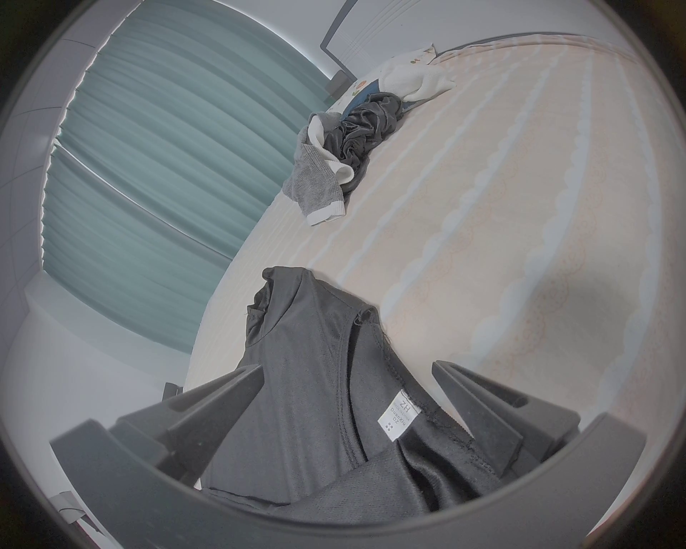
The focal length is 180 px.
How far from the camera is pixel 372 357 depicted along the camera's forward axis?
140 millimetres

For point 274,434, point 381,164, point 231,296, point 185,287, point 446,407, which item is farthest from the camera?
point 185,287

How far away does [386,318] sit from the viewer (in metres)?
0.150

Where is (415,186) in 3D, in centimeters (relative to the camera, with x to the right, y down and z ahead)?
(8.7, -10.5, 19.9)

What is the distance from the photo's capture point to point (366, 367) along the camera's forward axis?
0.457 feet

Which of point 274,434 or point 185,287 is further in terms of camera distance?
point 185,287

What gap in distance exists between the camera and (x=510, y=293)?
9.0cm

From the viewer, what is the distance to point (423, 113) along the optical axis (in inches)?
10.72

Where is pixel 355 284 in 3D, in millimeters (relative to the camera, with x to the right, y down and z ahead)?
(14, 10, 196)

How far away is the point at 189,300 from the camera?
160.0 centimetres

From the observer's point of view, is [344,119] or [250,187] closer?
[344,119]

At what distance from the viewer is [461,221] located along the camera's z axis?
0.137 metres

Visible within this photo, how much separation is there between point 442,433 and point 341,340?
4.16 inches

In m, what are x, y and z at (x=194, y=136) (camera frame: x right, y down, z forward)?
(-1.107, -1.034, 0.943)

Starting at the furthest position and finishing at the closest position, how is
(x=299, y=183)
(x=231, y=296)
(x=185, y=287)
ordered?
(x=185, y=287) → (x=231, y=296) → (x=299, y=183)

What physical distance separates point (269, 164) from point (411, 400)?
163.7cm

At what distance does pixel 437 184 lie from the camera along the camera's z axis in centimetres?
17.6

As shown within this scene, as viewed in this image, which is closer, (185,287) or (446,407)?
(446,407)

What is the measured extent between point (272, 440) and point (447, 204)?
1.033ft

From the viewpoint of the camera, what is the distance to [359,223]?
0.245 meters

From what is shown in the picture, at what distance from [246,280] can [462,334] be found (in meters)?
0.616

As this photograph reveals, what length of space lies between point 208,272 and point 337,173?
5.897ft

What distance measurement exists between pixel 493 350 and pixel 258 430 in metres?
0.273
